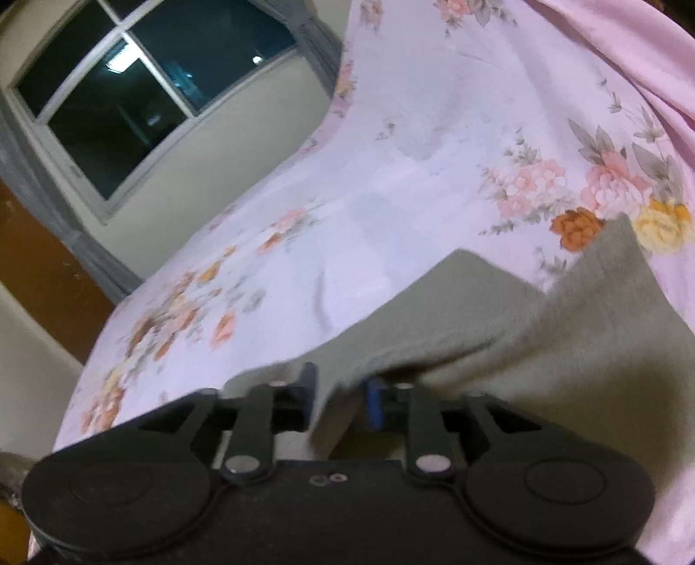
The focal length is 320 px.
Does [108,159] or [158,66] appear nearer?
[158,66]

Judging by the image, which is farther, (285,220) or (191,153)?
(191,153)

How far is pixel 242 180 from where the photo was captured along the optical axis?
172.9cm

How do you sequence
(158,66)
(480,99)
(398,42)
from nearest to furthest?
1. (480,99)
2. (398,42)
3. (158,66)

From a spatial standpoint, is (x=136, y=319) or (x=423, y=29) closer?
(x=423, y=29)

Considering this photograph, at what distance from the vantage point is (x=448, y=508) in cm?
4.5

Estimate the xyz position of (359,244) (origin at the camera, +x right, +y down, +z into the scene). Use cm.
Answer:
(2.2, -5.4, 35.7)

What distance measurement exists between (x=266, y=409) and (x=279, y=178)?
87.3 cm

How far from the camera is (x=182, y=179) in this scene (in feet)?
5.424

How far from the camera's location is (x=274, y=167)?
173.5 cm

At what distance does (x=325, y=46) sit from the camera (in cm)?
135.1

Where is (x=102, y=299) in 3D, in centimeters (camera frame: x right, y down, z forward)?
(-167.2, 4.0, 183.8)

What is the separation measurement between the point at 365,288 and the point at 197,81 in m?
1.863

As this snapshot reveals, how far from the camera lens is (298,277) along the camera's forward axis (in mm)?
386

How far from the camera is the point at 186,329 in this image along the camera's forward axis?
49.8cm

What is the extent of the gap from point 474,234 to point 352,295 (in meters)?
0.125

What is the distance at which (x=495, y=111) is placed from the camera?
11.04 inches

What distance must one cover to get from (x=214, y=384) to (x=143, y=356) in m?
0.324

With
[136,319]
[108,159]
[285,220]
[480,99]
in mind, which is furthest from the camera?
[108,159]

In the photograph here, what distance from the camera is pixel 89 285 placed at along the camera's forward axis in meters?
1.768

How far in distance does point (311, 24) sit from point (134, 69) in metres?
1.081

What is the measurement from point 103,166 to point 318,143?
5.171 ft

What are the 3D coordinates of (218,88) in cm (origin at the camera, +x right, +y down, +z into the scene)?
(-69.4, -117.5, 148.8)
